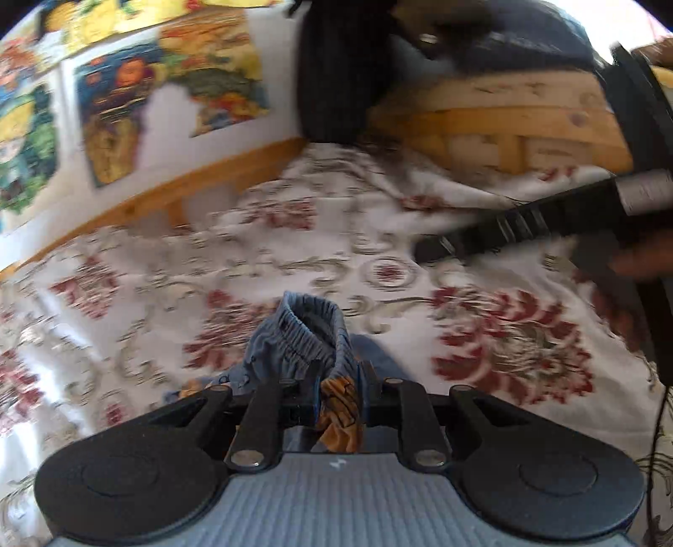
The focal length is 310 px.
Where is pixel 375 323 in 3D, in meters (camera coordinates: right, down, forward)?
(0.038, 0.037, 0.350)

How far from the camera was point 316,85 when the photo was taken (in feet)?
1.931

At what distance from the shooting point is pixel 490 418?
0.079m

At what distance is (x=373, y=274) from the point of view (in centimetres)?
42.2

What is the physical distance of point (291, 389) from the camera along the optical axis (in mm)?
98

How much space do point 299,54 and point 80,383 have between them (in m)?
0.812

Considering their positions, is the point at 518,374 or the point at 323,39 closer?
the point at 518,374

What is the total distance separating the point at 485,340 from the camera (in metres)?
0.278

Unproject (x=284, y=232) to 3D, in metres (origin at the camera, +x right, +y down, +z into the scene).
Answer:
(-0.099, -0.101, 0.532)

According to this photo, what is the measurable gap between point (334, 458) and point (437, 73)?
661 millimetres

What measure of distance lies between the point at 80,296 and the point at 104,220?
0.999 feet

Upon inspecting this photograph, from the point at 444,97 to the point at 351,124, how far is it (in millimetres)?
220

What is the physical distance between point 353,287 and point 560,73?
513 mm

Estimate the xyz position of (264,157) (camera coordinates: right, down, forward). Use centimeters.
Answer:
(-20.4, -35.3, 76.0)

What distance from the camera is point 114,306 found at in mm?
412

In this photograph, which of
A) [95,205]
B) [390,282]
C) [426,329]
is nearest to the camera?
[426,329]

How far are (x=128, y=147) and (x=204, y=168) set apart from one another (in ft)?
0.778

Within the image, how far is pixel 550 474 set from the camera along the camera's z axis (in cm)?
4.6

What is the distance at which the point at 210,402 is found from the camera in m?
0.081

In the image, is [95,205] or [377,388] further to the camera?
[95,205]

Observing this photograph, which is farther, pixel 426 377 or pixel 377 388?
pixel 426 377

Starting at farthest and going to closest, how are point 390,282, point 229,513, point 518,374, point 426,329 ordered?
1. point 390,282
2. point 426,329
3. point 518,374
4. point 229,513

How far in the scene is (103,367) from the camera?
34.9cm
